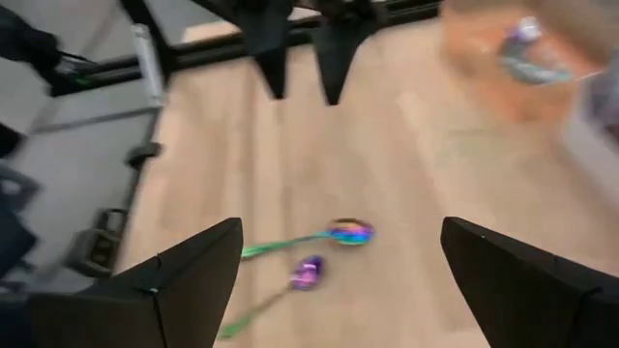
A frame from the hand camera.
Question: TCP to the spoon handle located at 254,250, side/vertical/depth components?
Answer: 0.079 m to the left, 0.163 m down and 0.229 m forward.

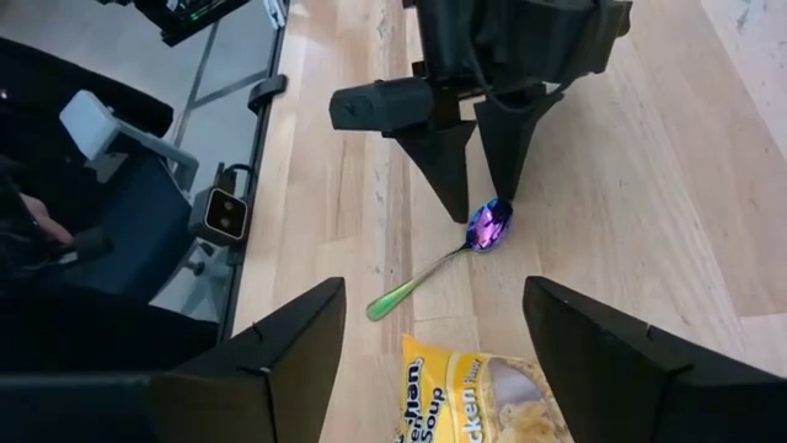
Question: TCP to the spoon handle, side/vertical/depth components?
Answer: 0.021 m to the left, 0.111 m down and 0.168 m forward.

